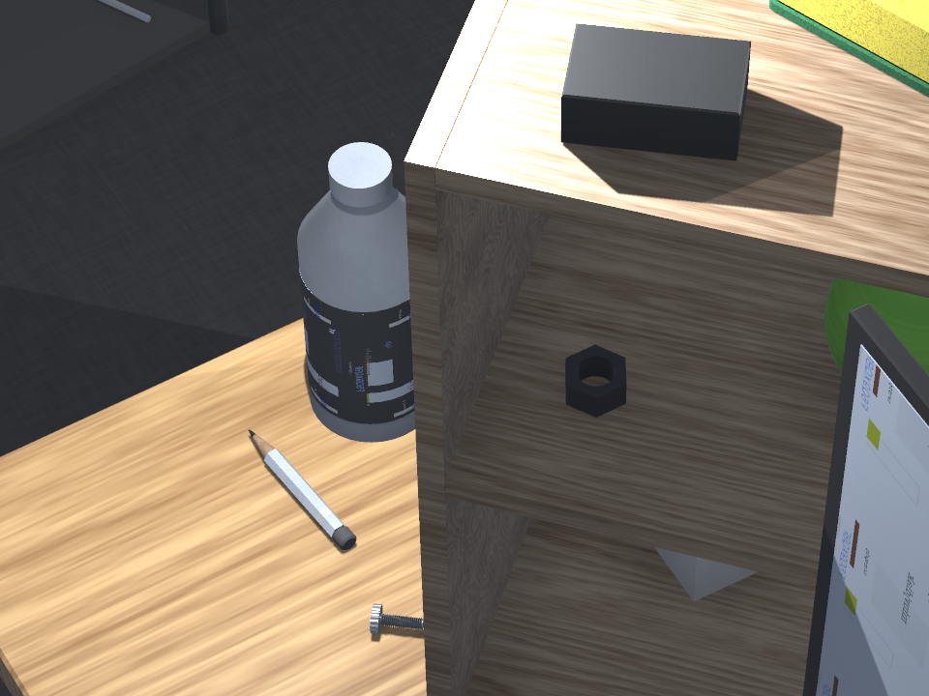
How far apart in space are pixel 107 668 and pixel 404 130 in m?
1.307

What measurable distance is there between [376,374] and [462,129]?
0.379 m

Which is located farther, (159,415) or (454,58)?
(159,415)

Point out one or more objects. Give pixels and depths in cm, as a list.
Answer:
- box (655,92): 117.1 cm
- pencil (306,494): 157.0 cm

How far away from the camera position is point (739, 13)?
1234mm

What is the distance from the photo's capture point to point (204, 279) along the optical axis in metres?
2.663

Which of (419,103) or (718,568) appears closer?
(718,568)

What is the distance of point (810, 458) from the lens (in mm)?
1334

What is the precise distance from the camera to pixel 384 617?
1522 mm

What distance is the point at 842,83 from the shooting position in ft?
3.964

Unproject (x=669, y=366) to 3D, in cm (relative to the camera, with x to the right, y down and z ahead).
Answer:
(8.8, 0.8, 136.7)

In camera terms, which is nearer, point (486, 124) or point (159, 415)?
point (486, 124)

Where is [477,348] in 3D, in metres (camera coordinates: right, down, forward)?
(0.006, 0.000, 1.335)

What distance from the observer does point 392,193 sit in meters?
1.508

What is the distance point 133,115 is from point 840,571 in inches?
66.75

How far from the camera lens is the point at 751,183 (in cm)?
117.6

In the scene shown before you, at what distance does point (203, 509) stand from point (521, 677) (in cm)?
19.2

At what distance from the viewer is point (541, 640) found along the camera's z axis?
59.37 inches
